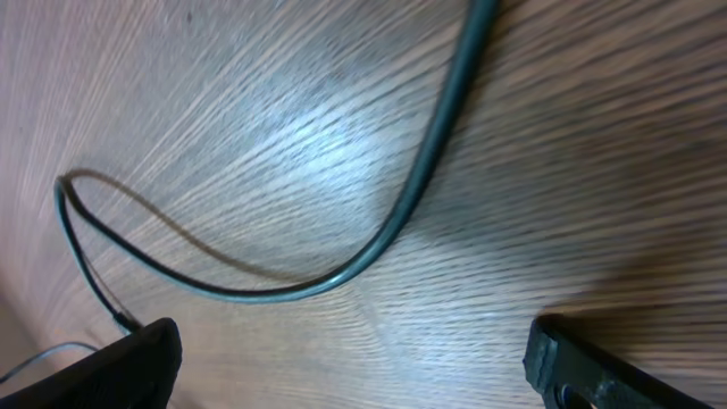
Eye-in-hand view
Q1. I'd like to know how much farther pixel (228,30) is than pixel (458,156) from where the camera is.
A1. That's about 0.9 in.

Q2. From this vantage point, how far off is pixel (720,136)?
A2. Maybe 2.4 in.

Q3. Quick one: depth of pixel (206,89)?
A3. Maybe 5.0 in.

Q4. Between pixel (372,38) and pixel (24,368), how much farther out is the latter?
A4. Roughly 29.4 in farther from the camera.

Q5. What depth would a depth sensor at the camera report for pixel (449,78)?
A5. Looks like 3.2 in.

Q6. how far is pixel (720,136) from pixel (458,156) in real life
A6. About 1.8 in apart.

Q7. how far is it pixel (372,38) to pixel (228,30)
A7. About 2.0 in.

